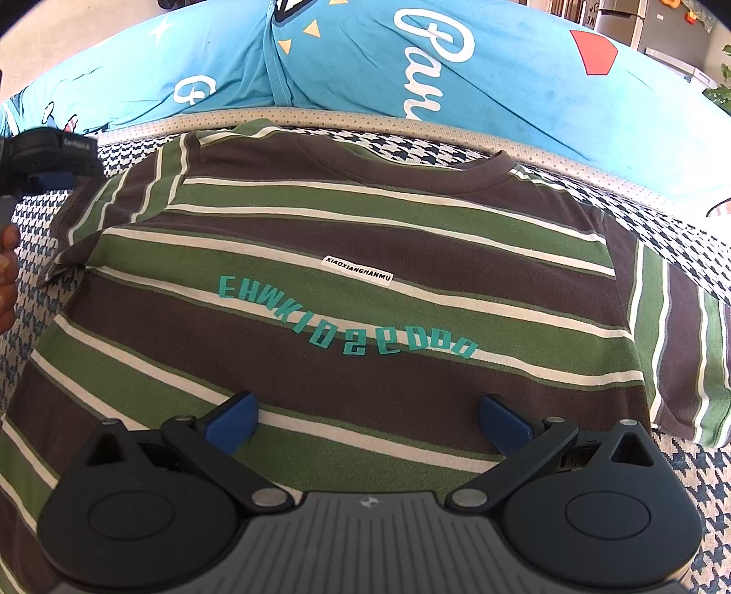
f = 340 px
[request] Range to the spot at pixel 631,304?
[A] 0.746 metres
[B] 0.364 metres
[C] 0.178 metres
[reply] C
[request] How far away does the spot at pixel 593,77 sit from the point where this was shot?
[A] 2.263 metres
[B] 0.229 metres
[C] 1.055 metres
[D] 0.492 metres
[reply] B
[request] The spot at pixel 513,172 and the spot at pixel 589,552: which is further from the camera?
[A] the spot at pixel 513,172
[B] the spot at pixel 589,552
[reply] A
[request] Check: the spot at pixel 344,245 nearer than 0.094 metres to camera?
[A] Yes
[B] No
[reply] B
[request] Compare the spot at pixel 512,166 with the spot at pixel 290,419: which one is closer to the camera?
[A] the spot at pixel 290,419
[B] the spot at pixel 512,166
[reply] A
[request] how far apart the spot at pixel 589,552 and the spot at pixel 631,304
[A] 0.111 metres
[B] 0.032 metres
[C] 0.060 metres
[D] 0.207 metres
[reply] D
[request] Determine the distance from the spot at pixel 290,419 to the spot at pixel 512,166.
[A] 0.129 metres
[B] 0.451 metres
[C] 0.241 metres
[reply] C
[request] Please compute the straight-line distance between the spot at pixel 513,172 and the spot at pixel 344,245.
[A] 0.332 metres
[B] 0.154 metres
[C] 0.072 metres
[D] 0.033 metres
[reply] B
